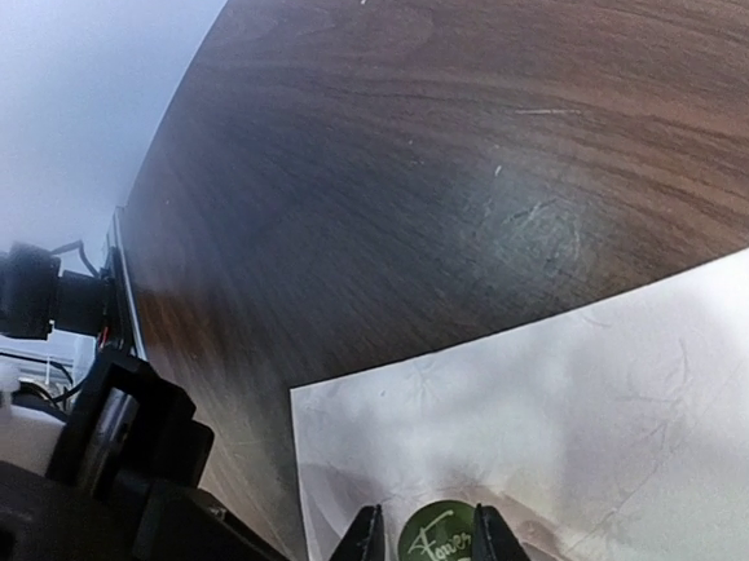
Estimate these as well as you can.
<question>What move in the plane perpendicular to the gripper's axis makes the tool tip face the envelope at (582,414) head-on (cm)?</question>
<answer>3.6 cm to the right; 2.3 cm up.</answer>
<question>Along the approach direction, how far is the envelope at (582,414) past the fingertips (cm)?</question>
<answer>~1.4 cm.</answer>
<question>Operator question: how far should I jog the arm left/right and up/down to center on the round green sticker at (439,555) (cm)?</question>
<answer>0.4 cm to the right; 2.1 cm down.</answer>
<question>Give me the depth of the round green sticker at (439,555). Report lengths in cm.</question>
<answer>~10.5 cm.</answer>
